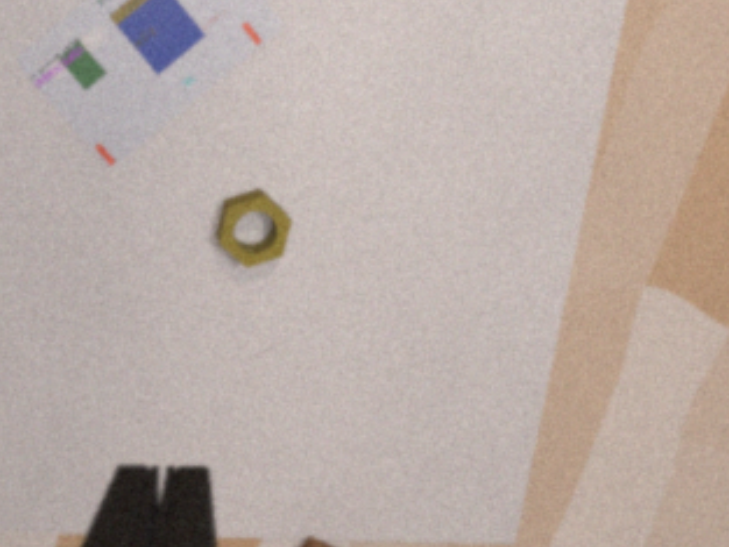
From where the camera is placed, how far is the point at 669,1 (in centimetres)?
42.6

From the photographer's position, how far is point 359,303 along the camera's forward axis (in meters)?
0.432

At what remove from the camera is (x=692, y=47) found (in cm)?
43.5

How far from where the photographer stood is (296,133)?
15.85 inches

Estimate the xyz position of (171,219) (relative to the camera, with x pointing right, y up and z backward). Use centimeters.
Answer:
(-7.6, 2.1, -40.1)

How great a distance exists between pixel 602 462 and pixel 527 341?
75 millimetres

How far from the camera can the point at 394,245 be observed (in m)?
0.427

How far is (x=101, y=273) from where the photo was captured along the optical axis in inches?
15.78

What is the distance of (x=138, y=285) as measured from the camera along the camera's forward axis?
0.406 metres

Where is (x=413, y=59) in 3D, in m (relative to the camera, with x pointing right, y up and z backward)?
(0.019, 0.083, -0.405)

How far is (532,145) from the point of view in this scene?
1.405 feet

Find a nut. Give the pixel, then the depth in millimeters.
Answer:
[269, 243], 404 millimeters
